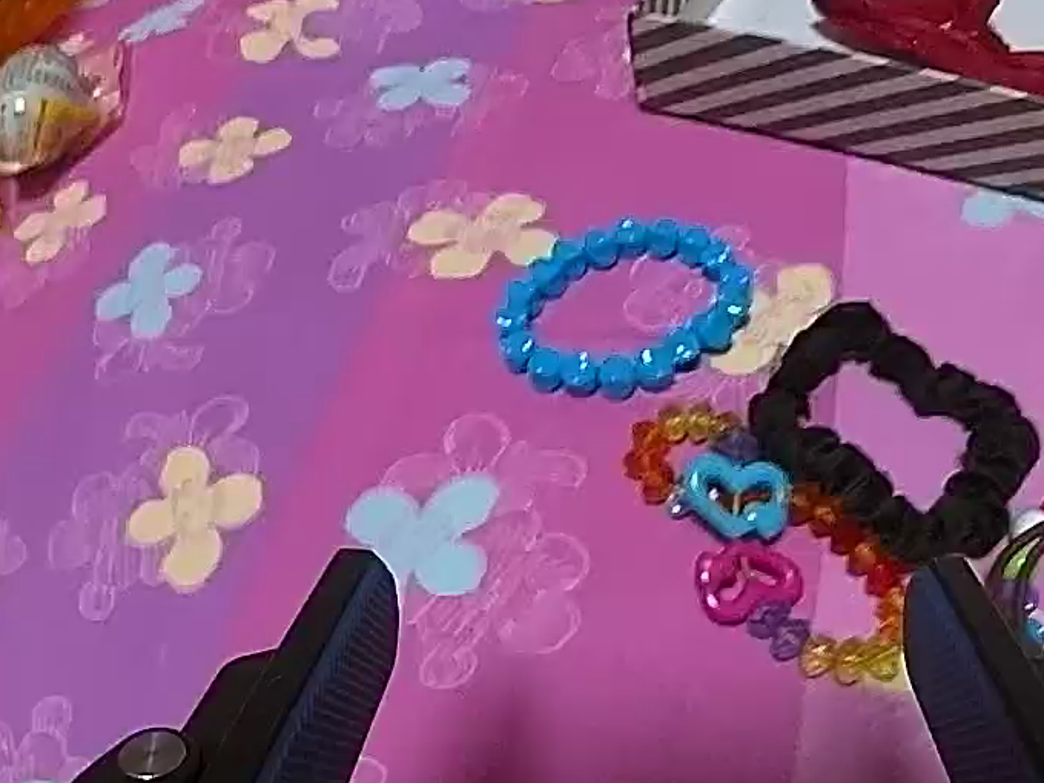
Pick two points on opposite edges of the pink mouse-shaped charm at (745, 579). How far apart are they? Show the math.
True span ≈ 2.1 cm
Edge pixels: (700, 594), (796, 564)
Span in pixels = √((796 - 700)² + (594 - 564)²) = 101 px
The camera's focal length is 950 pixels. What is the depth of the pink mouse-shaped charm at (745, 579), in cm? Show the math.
Depth = focal length · true span / span in pixels = 950 · 2.1 / 101 = 19.8 cm
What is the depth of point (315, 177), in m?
0.30
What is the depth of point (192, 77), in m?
0.35
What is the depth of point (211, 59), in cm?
35.4
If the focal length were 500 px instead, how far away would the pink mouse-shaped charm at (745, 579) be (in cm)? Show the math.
Depth = focal length · true span / span in pixels = 500 · 2.1 / 101 = 10.4 cm
